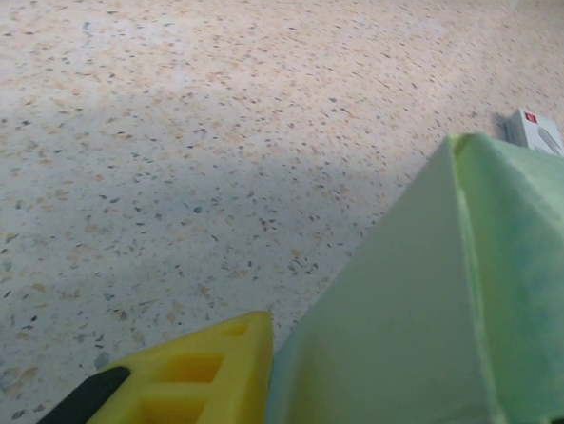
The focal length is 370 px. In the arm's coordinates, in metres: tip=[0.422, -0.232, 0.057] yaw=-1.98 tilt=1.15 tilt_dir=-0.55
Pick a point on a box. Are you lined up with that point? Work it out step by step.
Box: pixel (531, 131)
Where the gripper would land if lowered straight down: (269, 370)
Gap right in the picture ≈ 0.158 m
Gap up in the picture ≈ 0.150 m
Picture right, in the arm's axes = (cos(yaw), sin(yaw)) = (cos(-1.98), sin(-1.98)) = (-0.398, -0.917)
Picture up, in the arm's axes = (-sin(yaw), cos(yaw)) = (0.917, -0.398)
Move = gap right * picture right + gap up * picture up = 0.158 * (-0.398, -0.917) + 0.150 * (0.917, -0.398) = (0.075, -0.205) m
Target = tip + move = (0.422, -0.232) + (0.075, -0.205) = (0.497, -0.437) m
Distance to move = sqrt(0.075^2 + (-0.205)^2) = 0.218 m
Lined up (within 0.02 m)? 0.218 >= 0.02, so no
